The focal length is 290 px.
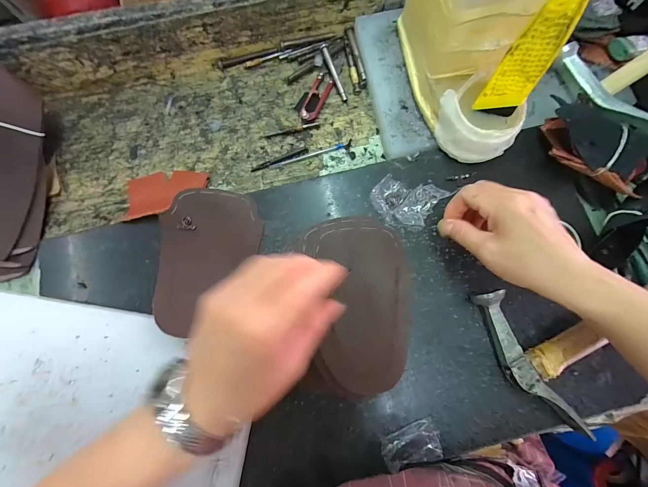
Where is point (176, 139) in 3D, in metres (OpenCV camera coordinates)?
(-0.196, -0.139, 0.386)

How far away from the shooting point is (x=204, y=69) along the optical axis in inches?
16.03

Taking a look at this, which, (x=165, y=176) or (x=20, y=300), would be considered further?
(x=165, y=176)

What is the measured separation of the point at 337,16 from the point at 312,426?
488mm

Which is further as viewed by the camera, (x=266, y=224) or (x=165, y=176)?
(x=165, y=176)

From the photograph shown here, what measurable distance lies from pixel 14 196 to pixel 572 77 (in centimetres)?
66.3

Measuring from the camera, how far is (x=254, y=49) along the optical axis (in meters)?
0.40

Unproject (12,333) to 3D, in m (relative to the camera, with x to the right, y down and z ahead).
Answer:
(-0.298, 0.086, 0.277)

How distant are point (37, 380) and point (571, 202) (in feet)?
1.88

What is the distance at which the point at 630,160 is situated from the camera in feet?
0.99

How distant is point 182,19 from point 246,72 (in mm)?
88

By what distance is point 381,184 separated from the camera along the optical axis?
0.32m

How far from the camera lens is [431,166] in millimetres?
335

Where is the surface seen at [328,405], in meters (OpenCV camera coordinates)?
(0.004, 0.157, 0.281)

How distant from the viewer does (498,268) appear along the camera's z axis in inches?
9.15

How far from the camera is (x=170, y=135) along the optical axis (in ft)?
1.27

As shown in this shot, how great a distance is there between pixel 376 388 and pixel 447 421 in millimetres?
74

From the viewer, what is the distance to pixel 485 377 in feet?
0.94

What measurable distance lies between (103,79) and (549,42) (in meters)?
0.51

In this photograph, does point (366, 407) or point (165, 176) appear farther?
point (165, 176)

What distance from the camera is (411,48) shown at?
34.4cm
